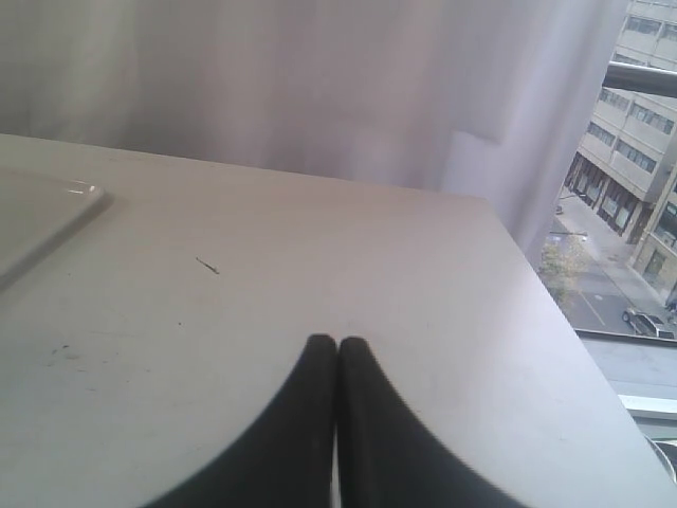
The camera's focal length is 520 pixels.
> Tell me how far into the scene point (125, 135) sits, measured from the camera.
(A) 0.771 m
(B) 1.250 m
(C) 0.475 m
(A) 0.771 m
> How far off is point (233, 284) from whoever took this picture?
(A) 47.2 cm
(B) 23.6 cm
(A) 47.2 cm
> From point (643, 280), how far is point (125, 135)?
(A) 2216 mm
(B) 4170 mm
(A) 2216 mm
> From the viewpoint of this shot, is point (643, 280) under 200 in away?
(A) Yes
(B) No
(A) Yes
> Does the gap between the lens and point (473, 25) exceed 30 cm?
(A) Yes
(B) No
(A) Yes
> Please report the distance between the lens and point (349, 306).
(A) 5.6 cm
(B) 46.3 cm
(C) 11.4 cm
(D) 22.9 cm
(B) 46.3 cm
